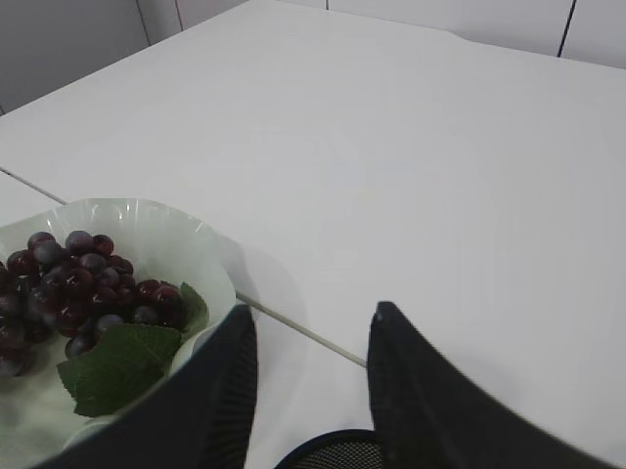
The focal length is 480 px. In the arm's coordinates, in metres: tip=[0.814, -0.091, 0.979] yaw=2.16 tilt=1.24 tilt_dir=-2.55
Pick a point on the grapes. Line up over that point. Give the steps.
Grapes: pixel (68, 287)
Where the gripper would land: below the picture
Error right in the picture ≈ -0.155 m
Error up in the picture ≈ 0.126 m
Picture right, in the arm's axes = (cos(yaw), sin(yaw)) = (cos(2.16), sin(2.16)) = (-0.556, 0.831)
Picture up, in the arm's axes = (-sin(yaw), cos(yaw)) = (-0.831, -0.556)
Move = error right * picture right + error up * picture up = -0.155 * (-0.556, 0.831) + 0.126 * (-0.831, -0.556) = (-0.019, -0.199) m
Target = tip + move = (0.814, -0.091) + (-0.019, -0.199) = (0.795, -0.290) m
Distance to move = sqrt((-0.019)^2 + (-0.199)^2) = 0.200 m
Lined up to begin with (within 0.02 m)? 0.200 >= 0.02, so no
